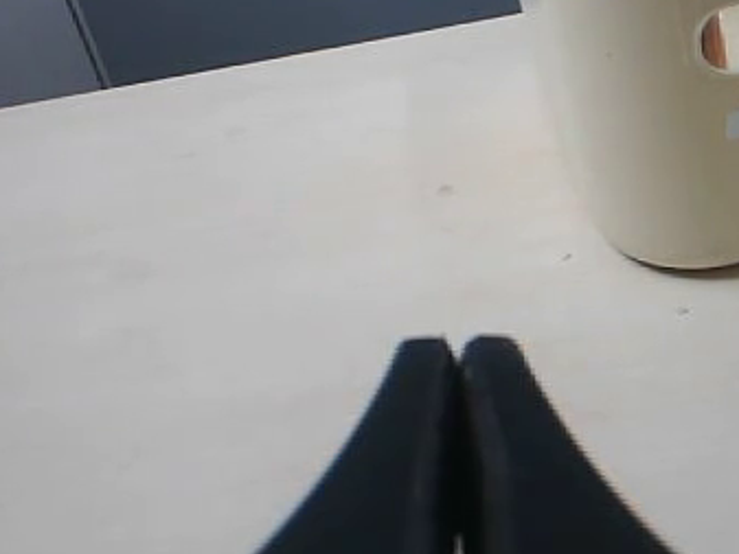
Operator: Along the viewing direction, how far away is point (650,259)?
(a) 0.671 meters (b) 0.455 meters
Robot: (b) 0.455 meters
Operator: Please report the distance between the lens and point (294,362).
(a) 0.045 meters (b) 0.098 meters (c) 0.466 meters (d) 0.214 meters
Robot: (c) 0.466 meters
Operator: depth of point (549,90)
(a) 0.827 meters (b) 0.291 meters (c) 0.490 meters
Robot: (c) 0.490 meters
